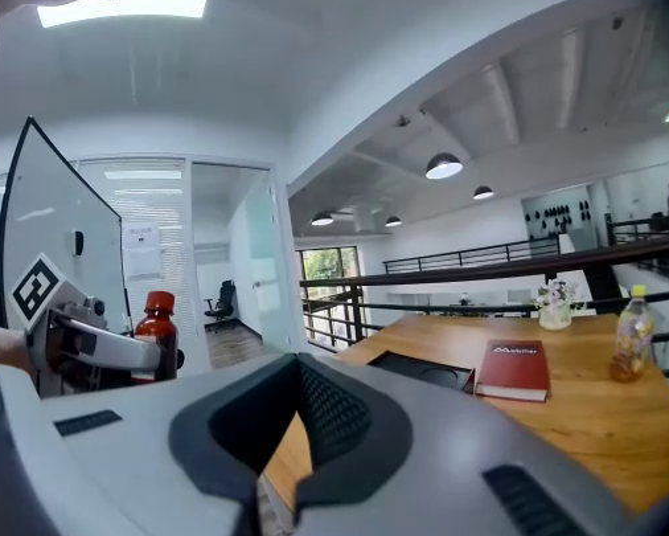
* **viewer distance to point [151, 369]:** 5 inches
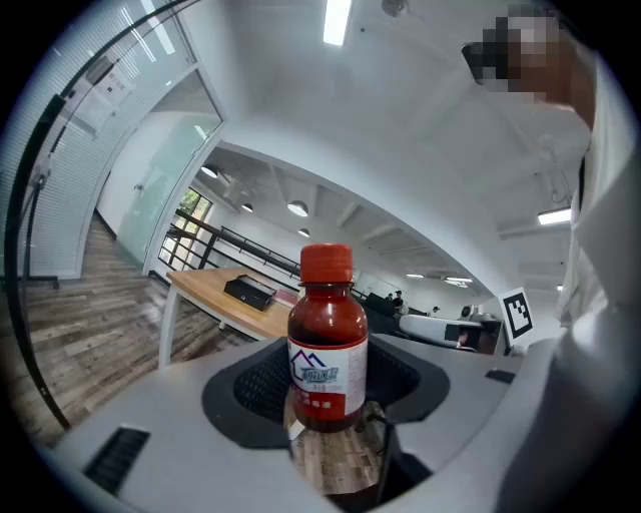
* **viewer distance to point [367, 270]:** 303 inches
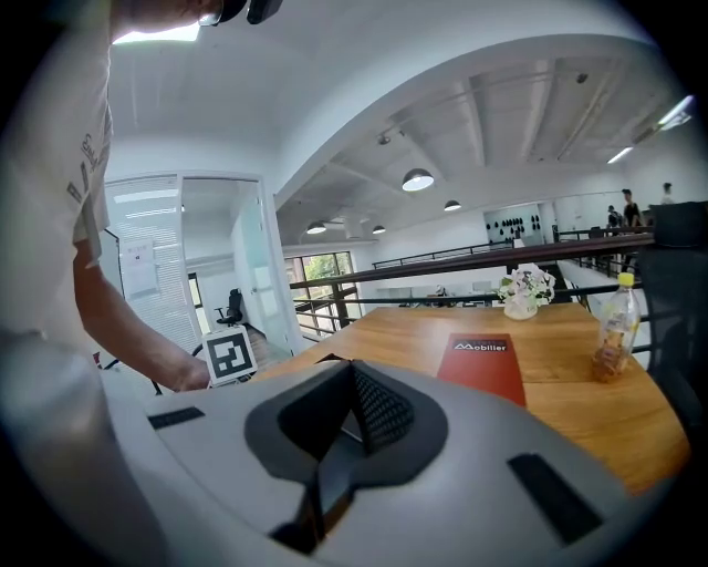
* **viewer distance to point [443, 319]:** 25 inches
